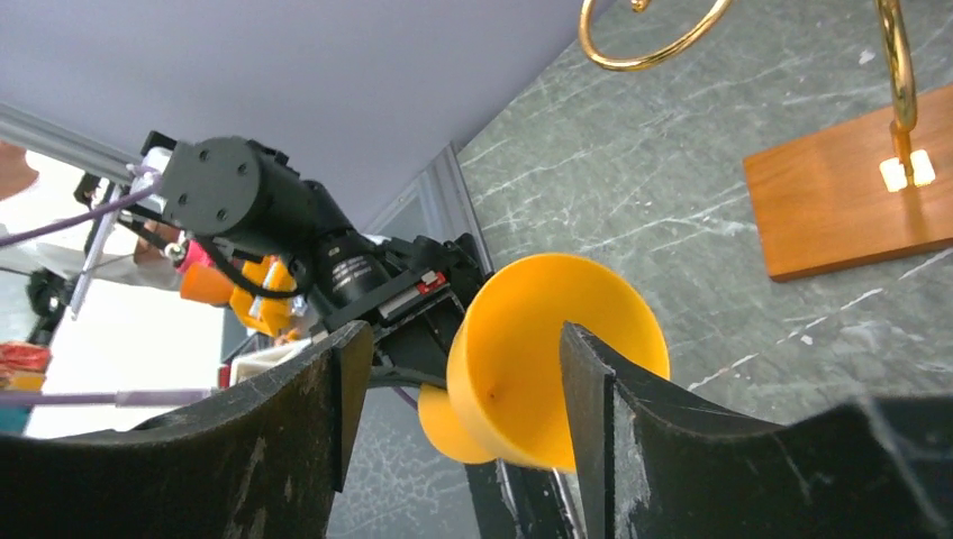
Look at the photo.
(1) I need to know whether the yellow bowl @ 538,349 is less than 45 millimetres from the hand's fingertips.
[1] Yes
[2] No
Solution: 2
